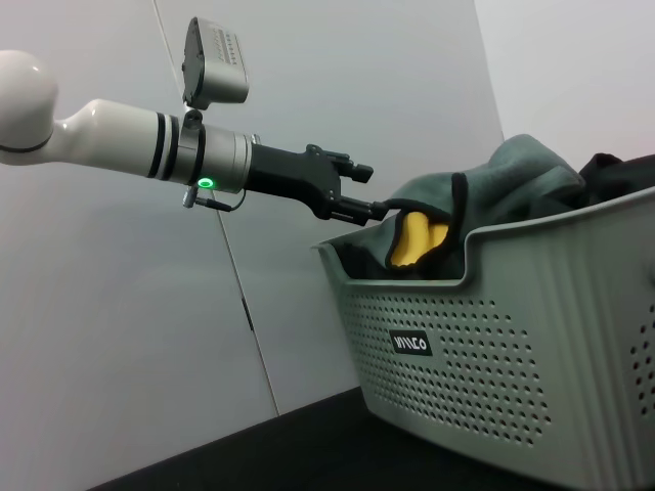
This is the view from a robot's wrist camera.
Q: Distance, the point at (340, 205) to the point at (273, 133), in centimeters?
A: 24.2 cm.
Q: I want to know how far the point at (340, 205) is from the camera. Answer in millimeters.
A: 540 mm.
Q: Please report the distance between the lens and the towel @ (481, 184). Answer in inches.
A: 19.0 in.
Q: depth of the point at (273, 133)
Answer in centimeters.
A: 74.7 cm.
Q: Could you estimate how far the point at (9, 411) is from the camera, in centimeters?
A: 67.1 cm.
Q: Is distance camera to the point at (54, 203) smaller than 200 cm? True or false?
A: True.
